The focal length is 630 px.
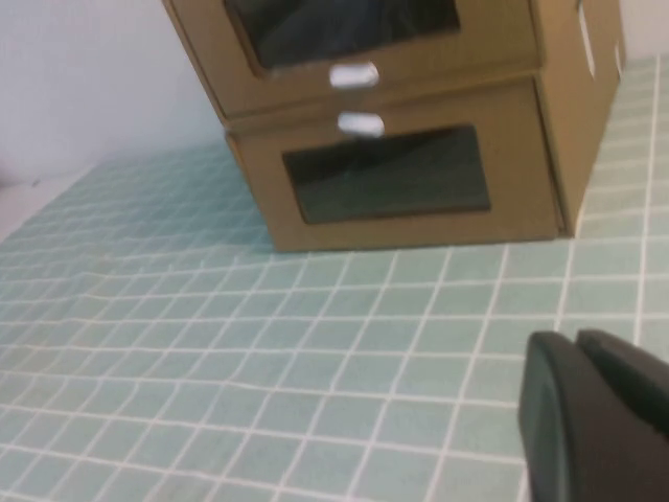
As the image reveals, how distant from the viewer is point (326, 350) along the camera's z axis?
0.486m

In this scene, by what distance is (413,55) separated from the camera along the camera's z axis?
44.6 cm

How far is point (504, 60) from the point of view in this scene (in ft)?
1.369

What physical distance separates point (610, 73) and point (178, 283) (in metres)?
0.487

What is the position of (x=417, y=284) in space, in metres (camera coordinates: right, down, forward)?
(0.074, 0.022, 0.513)

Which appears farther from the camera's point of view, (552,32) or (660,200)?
(660,200)

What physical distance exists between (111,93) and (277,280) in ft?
2.166

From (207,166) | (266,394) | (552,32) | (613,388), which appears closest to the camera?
(613,388)

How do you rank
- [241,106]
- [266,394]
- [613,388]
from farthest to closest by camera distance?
1. [241,106]
2. [266,394]
3. [613,388]

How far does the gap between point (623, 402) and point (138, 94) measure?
1.090 metres

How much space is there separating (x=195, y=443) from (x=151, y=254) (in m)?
0.362

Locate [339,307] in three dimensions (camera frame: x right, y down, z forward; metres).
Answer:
(0.011, 0.042, 0.527)

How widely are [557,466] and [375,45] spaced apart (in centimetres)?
43.9

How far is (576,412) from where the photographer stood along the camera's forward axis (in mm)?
70

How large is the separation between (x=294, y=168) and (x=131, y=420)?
0.252 metres

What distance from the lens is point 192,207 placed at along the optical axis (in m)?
0.846

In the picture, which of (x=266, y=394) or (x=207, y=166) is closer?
(x=266, y=394)

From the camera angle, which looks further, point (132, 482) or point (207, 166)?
point (207, 166)

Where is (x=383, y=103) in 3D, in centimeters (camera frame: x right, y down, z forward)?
(4.3, -11.8, 48.2)

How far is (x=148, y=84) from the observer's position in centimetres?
104.4

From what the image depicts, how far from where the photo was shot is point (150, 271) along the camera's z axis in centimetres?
72.9

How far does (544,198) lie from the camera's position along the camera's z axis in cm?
46.9

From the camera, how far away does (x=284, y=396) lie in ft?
1.513
